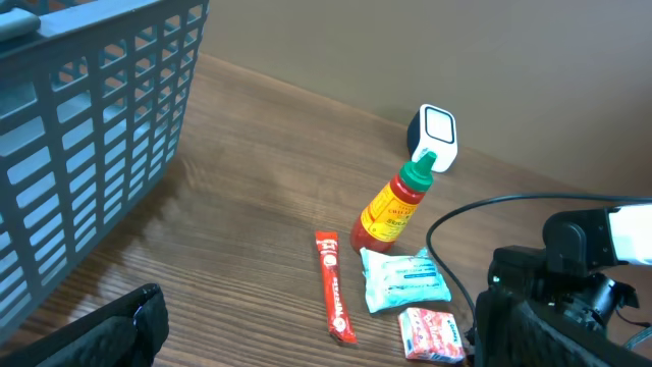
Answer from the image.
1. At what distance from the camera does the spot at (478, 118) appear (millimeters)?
Roughly 791 millimeters.
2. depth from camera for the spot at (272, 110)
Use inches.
Approximately 25.8 inches.
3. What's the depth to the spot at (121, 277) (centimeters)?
Its depth is about 34.7 centimeters.
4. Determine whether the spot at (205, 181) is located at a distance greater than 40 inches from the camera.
No.
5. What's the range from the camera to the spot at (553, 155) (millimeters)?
I'd estimate 846 millimeters.
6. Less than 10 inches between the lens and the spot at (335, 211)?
No.
